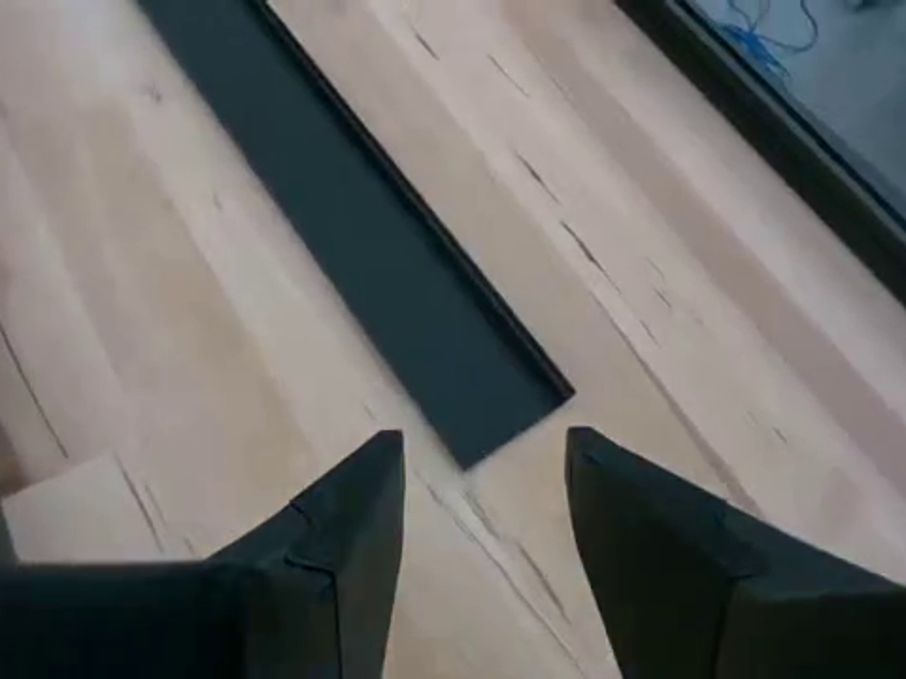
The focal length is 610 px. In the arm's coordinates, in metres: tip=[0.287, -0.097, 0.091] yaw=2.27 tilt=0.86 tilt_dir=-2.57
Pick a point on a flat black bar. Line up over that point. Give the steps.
Flat black bar: pixel (369, 246)
Spot straight below the gripper: (414, 544)
Gap right in the image ~ -0.020 m
Gap up in the image ~ 0.113 m
Image right, in the arm's axes = (cos(yaw), sin(yaw)) = (cos(2.27), sin(2.27)) = (-0.644, 0.765)
Image up, in the arm's axes = (-sin(yaw), cos(yaw)) = (-0.765, -0.644)
Move = gap right * image right + gap up * image up = -0.020 * (-0.644, 0.765) + 0.113 * (-0.765, -0.644) = (-0.074, -0.088) m
New position = tip + move = (0.287, -0.097) + (-0.074, -0.088) = (0.213, -0.185) m
Distance to move = sqrt((-0.074)**2 + (-0.088)**2) = 0.115 m
Lined up already (within 0.02 m)? 0.115 >= 0.02, so no
